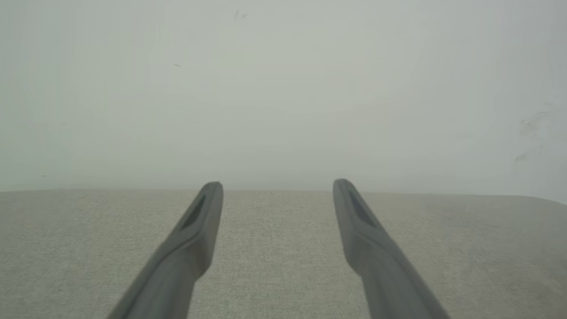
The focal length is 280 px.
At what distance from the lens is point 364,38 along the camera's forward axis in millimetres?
536

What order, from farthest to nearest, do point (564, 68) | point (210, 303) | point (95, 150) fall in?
point (564, 68), point (95, 150), point (210, 303)

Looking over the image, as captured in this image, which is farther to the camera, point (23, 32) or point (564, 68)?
point (564, 68)

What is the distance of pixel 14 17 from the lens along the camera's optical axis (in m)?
0.45

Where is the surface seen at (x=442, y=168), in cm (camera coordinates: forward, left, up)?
(69.0, -39.7, -2.2)

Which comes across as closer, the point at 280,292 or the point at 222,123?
the point at 280,292

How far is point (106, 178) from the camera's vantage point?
581mm

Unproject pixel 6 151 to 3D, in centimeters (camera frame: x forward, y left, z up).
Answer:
(53.2, 53.3, 1.6)

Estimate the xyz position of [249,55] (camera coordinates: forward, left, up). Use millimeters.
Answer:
(521, 62, 190)

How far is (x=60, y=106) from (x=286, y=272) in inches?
20.25

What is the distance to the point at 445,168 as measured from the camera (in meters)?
0.69

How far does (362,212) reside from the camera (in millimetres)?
88

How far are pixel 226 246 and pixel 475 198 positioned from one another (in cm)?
45.0

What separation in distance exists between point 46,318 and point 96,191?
0.23m

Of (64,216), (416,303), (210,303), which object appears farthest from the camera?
(64,216)

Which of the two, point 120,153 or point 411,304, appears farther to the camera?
point 120,153

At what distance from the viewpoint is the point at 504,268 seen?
0.32 metres

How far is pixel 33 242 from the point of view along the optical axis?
296mm

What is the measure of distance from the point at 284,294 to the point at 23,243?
28.2 centimetres

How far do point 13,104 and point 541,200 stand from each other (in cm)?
100.5

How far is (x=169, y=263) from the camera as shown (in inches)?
2.72

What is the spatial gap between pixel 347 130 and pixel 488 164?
413 millimetres

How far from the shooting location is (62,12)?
17.93 inches
